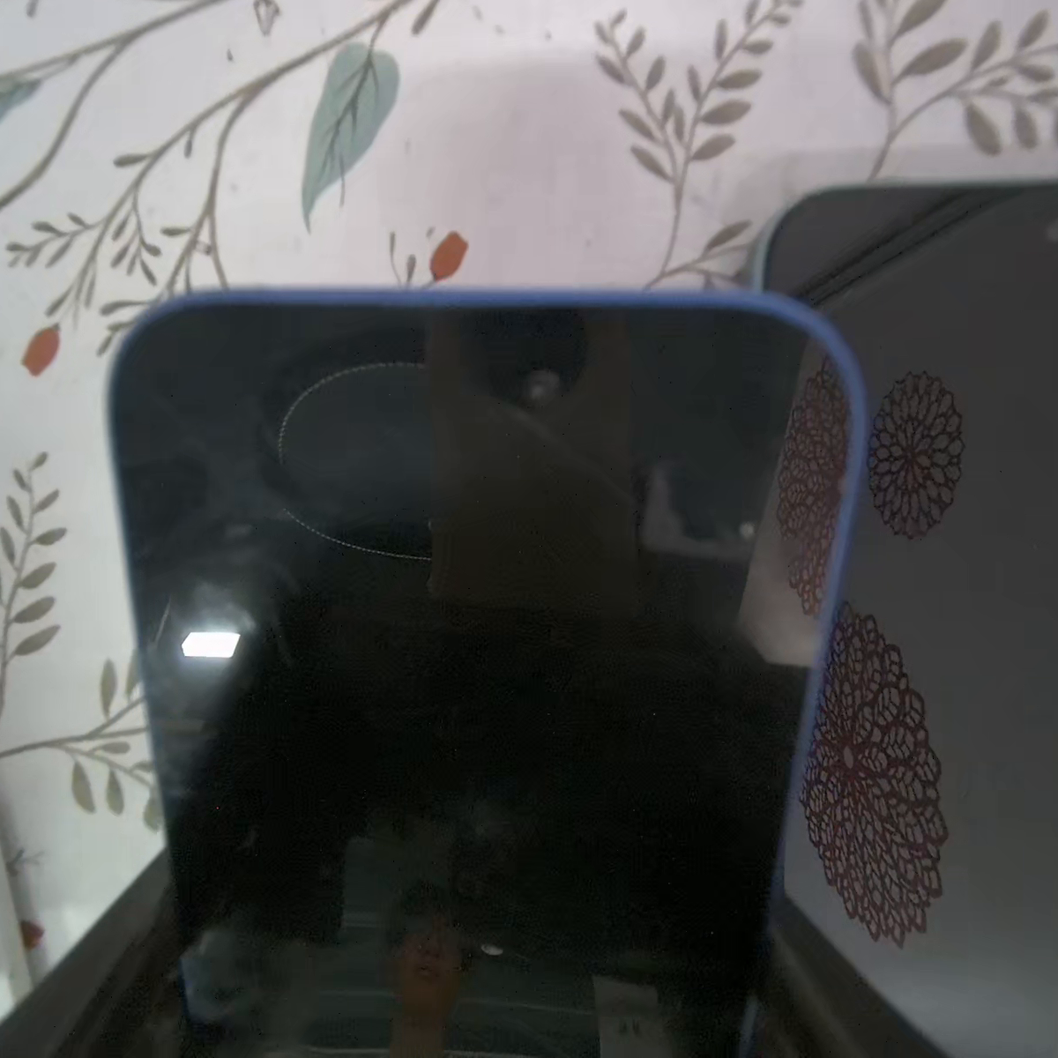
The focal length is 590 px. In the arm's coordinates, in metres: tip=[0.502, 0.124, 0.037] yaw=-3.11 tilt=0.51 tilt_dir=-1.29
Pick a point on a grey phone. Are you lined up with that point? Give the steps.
Grey phone: pixel (1044, 566)
Going straight down, the gripper lands at: (461, 799)
Gap right in the image ≈ 0.093 m
Gap up in the image ≈ 0.043 m
Image right, in the arm's axes = (cos(yaw), sin(yaw)) = (cos(-3.11), sin(-3.11)) = (-1.000, -0.032)
Image up, in the arm's axes = (-sin(yaw), cos(yaw)) = (0.032, -1.000)
Move = gap right * image right + gap up * image up = 0.093 * (-1.000, -0.032) + 0.043 * (0.032, -1.000) = (-0.092, -0.046) m
New position = tip + move = (0.502, 0.124) + (-0.092, -0.046) = (0.410, 0.078) m
Distance to move = sqrt((-0.092)^2 + (-0.046)^2) = 0.103 m
Lined up (within 0.02 m)? 0.103 >= 0.02, so no
